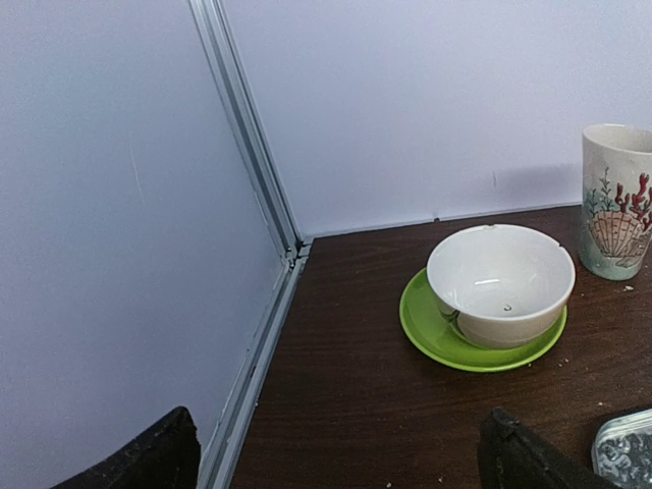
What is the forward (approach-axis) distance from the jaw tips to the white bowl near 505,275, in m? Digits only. 0.188
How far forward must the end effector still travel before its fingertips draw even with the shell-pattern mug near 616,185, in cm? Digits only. 16.3
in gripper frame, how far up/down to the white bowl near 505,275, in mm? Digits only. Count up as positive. -47
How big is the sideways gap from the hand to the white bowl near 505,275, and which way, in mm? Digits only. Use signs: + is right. +151
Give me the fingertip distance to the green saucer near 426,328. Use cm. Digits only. 20.3
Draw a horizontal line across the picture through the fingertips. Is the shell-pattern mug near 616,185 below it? no
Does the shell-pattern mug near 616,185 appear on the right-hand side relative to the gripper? yes
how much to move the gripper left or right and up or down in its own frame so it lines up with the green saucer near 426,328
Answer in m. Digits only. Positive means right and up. +0.075, -0.086
